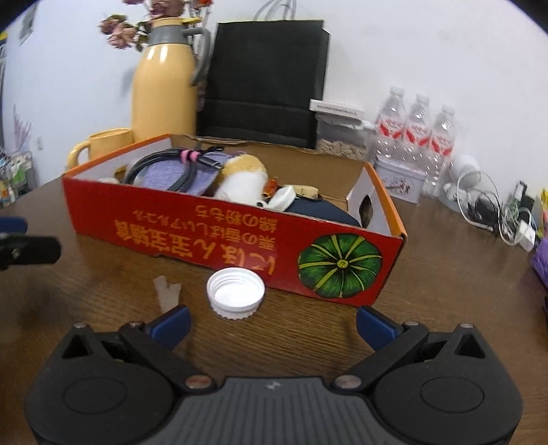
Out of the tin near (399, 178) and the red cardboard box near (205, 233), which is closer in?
The red cardboard box sits closer.

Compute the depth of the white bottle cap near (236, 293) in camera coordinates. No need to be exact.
The camera is 17 cm from the white bottle cap near (236, 293).

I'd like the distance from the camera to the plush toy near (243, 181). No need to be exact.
24 cm from the camera.

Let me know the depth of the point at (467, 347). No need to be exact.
Maybe 7 cm.

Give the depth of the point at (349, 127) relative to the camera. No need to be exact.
Estimated at 41 cm.

